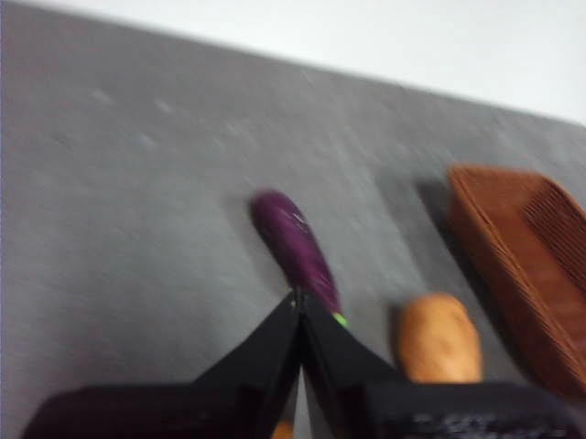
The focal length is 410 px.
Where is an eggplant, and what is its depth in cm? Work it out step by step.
Location: (294, 250)
Edge pixels: (279, 267), (317, 244)
Span in pixels = sqrt((317 - 279)**2 + (267 - 244)**2) = 44 px
True span ~ 4.0 cm
Depth = focal length * true span / span in pixels = 410 * 4.0 / 44 = 37.3 cm
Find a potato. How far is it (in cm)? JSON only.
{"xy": [439, 338], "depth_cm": 32.4}
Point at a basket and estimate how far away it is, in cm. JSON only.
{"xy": [513, 266], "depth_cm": 41.3}
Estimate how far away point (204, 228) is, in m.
0.385
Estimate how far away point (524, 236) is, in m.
0.560
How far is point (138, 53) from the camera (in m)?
0.546
